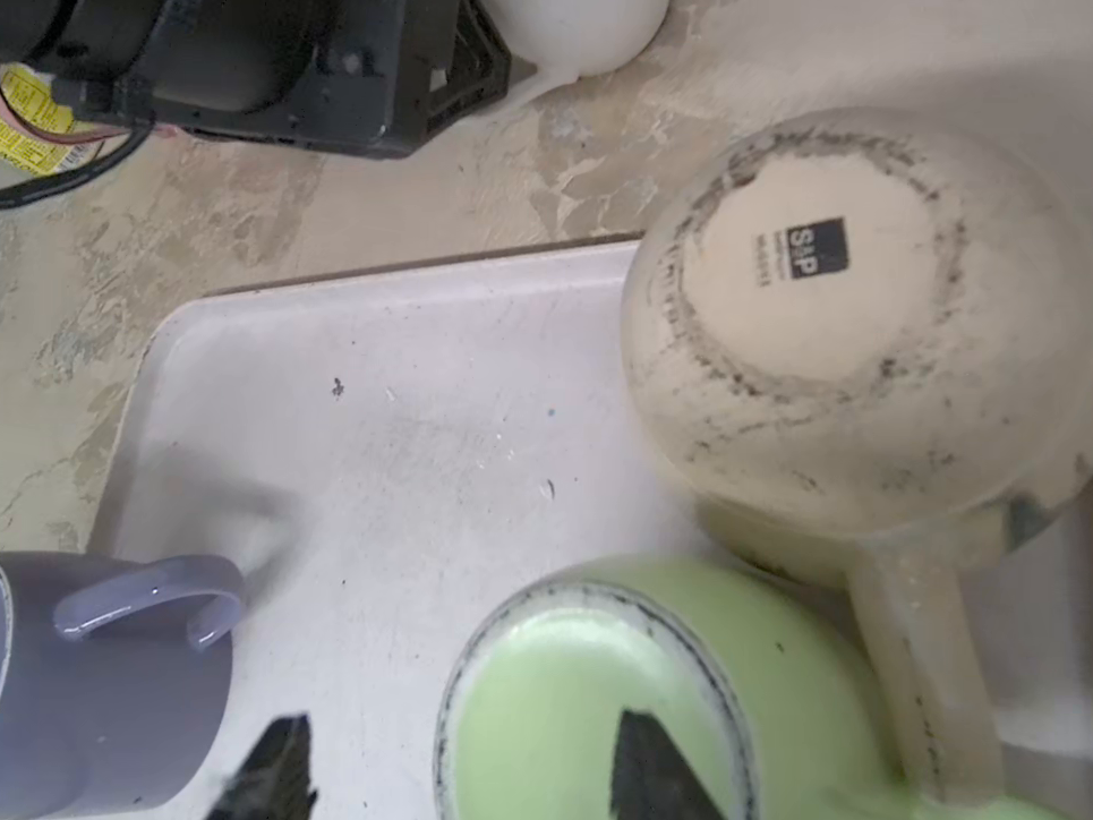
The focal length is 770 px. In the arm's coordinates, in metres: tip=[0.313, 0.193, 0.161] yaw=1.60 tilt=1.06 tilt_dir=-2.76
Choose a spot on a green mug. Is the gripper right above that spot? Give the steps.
Green mug: at (682, 641)
Where the gripper would land: (582, 768)
Offset right in the picture: about 0.019 m
Offset up in the picture: about 0.016 m
Picture right, in the arm's axes = (cos(yaw), sin(yaw)) = (cos(1.60), sin(1.60)) = (-0.029, 1.000)
Picture up, in the arm's axes = (-sin(yaw), cos(yaw)) = (-1.000, -0.029)
Move = offset right * picture right + offset up * picture up = 0.019 * (-0.029, 1.000) + 0.016 * (-1.000, -0.029) = (-0.017, 0.019) m
Goal = tip + move = (0.313, 0.193) + (-0.017, 0.019) = (0.296, 0.212) m
Distance to move = sqrt((-0.017)^2 + 0.019^2) = 0.025 m
Lined up (within 0.02 m)? 0.025 >= 0.02, so no
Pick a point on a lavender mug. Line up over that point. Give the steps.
Lavender mug: at (62, 669)
Where the gripper would land: (582, 768)
Offset right in the picture: about -0.196 m
Offset up in the picture: about 0.029 m
Picture right, in the arm's axes = (cos(yaw), sin(yaw)) = (cos(1.60), sin(1.60)) = (-0.029, 1.000)
Picture up, in the arm's axes = (-sin(yaw), cos(yaw)) = (-1.000, -0.029)
Move = offset right * picture right + offset up * picture up = -0.196 * (-0.029, 1.000) + 0.029 * (-1.000, -0.029) = (-0.023, -0.197) m
Goal = tip + move = (0.313, 0.193) + (-0.023, -0.197) = (0.290, -0.004) m
Distance to move = sqrt((-0.023)^2 + (-0.197)^2) = 0.198 m
Already lined up (within 0.02 m)? 0.198 >= 0.02, so no
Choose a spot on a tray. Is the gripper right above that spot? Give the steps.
Tray: at (380, 434)
Where the gripper would land: (582, 768)
Offset right in the picture: about -0.120 m
Offset up in the picture: about 0.112 m
Picture right, in the arm's axes = (cos(yaw), sin(yaw)) = (cos(1.60), sin(1.60)) = (-0.029, 1.000)
Picture up, in the arm's axes = (-sin(yaw), cos(yaw)) = (-1.000, -0.029)
Move = offset right * picture right + offset up * picture up = -0.120 * (-0.029, 1.000) + 0.112 * (-1.000, -0.029) = (-0.109, -0.123) m
Goal = tip + move = (0.313, 0.193) + (-0.109, -0.123) = (0.204, 0.070) m
Distance to move = sqrt((-0.109)^2 + (-0.123)^2) = 0.164 m
Lined up (within 0.02 m)? 0.164 >= 0.02, so no
